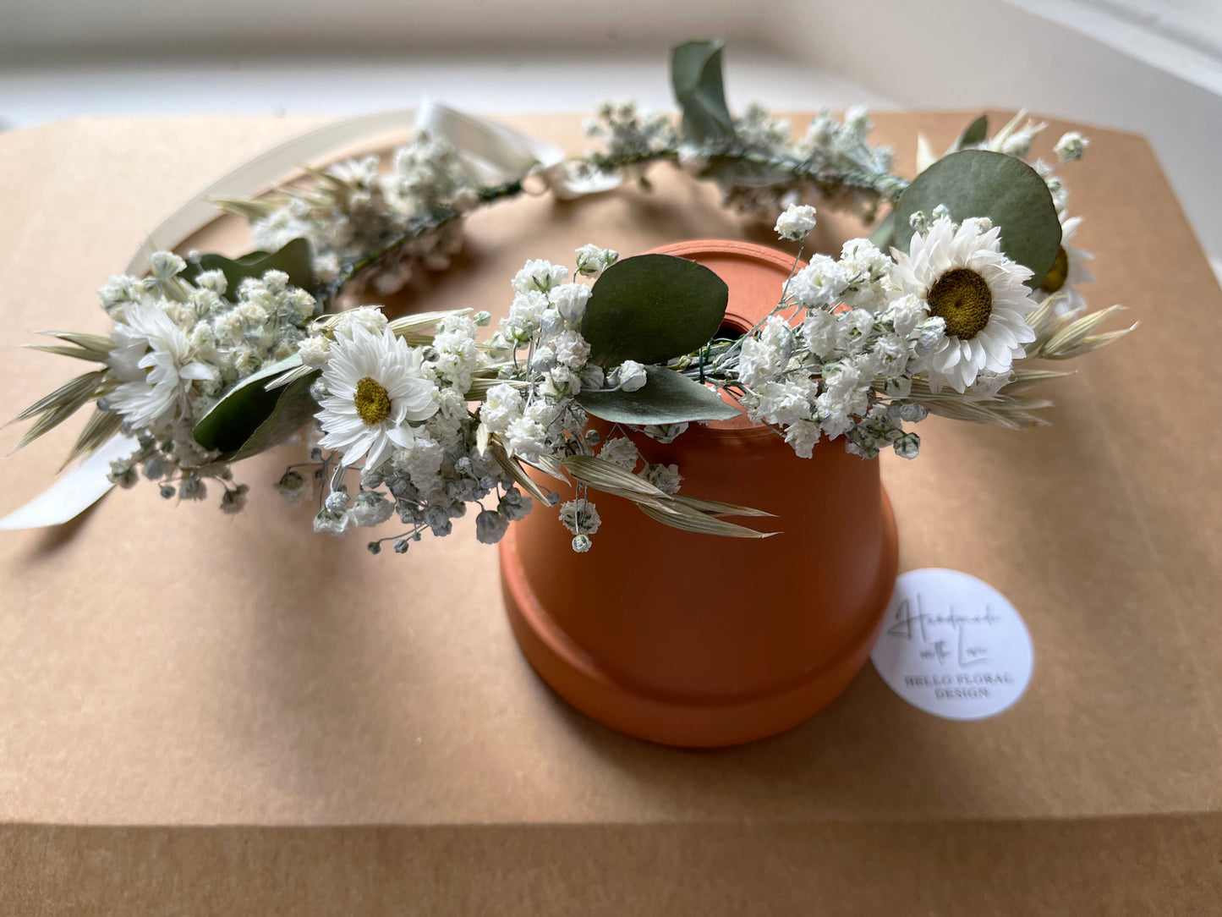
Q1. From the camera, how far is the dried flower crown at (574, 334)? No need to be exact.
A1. 225 mm

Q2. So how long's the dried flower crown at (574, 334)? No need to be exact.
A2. 218 mm

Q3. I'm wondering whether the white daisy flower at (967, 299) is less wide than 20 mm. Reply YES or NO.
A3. NO

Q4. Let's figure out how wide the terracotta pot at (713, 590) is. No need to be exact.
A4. 89 mm

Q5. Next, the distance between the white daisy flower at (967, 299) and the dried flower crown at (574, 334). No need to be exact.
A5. 77 mm

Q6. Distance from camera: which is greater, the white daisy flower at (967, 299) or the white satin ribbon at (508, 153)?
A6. The white satin ribbon

